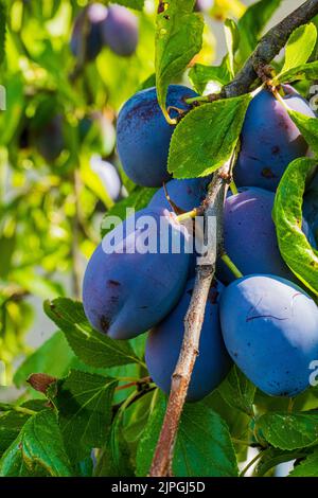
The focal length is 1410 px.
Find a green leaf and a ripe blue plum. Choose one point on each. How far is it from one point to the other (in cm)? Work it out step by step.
Green leaf: at (191, 443), depth ≈ 51.8 cm
Ripe blue plum: at (136, 274), depth ≈ 48.3 cm
Offset across the image ≈ 6.6 cm
Depth offset = 51.8 - 48.3 = 3.5 cm
Straight-line distance = sqrt(offset across the image^2 + depth offset^2) = sqrt(6.6^2 + 3.5^2) = 7.5 cm
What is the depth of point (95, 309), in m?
0.49
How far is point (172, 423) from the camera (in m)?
0.41
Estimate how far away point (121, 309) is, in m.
0.49
